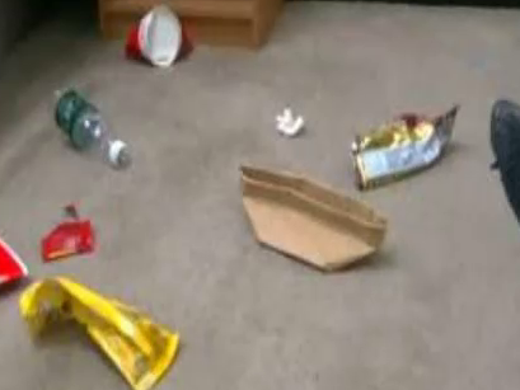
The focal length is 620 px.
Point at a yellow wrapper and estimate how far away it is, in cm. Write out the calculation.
Pixel: (99, 328)
Opposite edges: (25, 288), (168, 370)
Apparent size = √((168 - 25)² + (370 - 288)²) = 165 px
Real size ≈ 18.1 cm
Distance from the camera = focal length · real size / apparent size = 620 · 18.1 / 165 = 68.0 cm
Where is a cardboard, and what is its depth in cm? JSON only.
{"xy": [310, 219], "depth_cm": 81.3}
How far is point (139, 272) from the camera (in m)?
0.800
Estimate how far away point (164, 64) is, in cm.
131.8
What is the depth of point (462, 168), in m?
0.931
